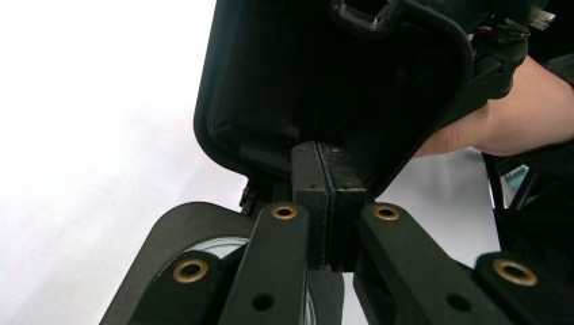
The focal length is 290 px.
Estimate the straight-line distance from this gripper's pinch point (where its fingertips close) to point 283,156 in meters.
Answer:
0.024

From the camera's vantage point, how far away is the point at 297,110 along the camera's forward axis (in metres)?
0.093

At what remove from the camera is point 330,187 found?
0.080 metres

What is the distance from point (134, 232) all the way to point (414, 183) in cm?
22.6

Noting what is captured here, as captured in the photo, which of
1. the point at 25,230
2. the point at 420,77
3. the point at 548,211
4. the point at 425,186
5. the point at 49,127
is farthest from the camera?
the point at 548,211

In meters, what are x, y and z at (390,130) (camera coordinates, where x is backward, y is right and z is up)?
(-0.092, 0.032, 0.010)

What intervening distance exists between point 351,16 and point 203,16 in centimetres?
27.5

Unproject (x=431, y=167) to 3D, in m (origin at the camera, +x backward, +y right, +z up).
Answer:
(-0.283, 0.139, -0.004)

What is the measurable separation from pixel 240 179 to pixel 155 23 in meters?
0.181

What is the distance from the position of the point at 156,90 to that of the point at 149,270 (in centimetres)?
17.9

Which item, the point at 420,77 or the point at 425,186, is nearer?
the point at 420,77

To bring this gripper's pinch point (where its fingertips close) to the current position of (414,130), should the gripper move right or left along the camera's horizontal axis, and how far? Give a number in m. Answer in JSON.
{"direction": "right", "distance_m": 0.029}

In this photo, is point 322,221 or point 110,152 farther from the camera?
point 110,152

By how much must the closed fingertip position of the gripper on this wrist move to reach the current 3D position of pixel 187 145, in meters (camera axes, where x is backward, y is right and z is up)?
(-0.105, -0.083, 0.015)

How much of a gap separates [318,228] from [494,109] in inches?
5.02

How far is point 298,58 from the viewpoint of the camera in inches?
3.27

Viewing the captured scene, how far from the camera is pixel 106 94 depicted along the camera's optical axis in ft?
0.721

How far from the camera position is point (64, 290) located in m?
0.149

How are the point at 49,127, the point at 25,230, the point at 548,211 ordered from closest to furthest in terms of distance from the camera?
1. the point at 25,230
2. the point at 49,127
3. the point at 548,211

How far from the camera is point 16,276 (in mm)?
147

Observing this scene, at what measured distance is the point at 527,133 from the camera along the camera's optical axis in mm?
163

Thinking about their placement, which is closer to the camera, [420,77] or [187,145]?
[420,77]

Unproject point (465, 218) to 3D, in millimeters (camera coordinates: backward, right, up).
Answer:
(-260, 158, -50)

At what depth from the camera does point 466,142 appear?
158mm

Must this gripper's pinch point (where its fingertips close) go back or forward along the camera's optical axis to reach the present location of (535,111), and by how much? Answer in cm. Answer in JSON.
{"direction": "forward", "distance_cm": 4.5}

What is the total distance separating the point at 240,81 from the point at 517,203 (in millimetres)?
348

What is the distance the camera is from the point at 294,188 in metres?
0.081
